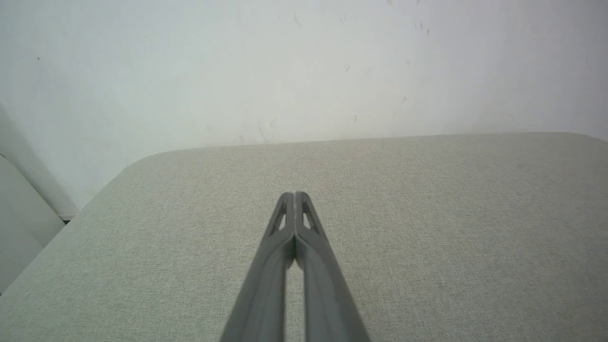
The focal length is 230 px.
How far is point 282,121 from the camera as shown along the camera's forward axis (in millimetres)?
647

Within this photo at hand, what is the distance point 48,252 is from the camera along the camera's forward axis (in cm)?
31.3

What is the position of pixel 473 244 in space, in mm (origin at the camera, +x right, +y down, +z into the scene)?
(187, 69, 254)

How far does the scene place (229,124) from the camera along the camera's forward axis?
0.653 meters

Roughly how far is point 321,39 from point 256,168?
34.7cm

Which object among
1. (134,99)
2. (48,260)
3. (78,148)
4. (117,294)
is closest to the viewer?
(117,294)

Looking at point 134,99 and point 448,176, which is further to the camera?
point 134,99

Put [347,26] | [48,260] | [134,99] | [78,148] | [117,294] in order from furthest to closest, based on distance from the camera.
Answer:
1. [78,148]
2. [134,99]
3. [347,26]
4. [48,260]
5. [117,294]

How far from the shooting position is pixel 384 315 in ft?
0.689

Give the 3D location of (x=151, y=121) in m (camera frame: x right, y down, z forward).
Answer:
(-0.428, -0.172, 0.646)

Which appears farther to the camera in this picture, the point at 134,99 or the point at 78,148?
the point at 78,148

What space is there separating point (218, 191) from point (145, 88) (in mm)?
443

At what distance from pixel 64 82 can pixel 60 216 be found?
593mm

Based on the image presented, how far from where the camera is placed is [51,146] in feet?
2.251

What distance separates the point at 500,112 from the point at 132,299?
0.881 metres

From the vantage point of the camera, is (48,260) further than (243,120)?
No

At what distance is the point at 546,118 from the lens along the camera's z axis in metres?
0.635

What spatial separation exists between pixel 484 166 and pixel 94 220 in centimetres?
62.6

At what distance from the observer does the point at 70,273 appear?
10.71 inches

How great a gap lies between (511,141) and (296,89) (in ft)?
1.591

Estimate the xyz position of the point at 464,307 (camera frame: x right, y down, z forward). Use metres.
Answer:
(0.147, 0.115, 0.209)

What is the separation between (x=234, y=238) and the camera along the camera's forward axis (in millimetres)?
284

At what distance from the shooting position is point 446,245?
255 mm
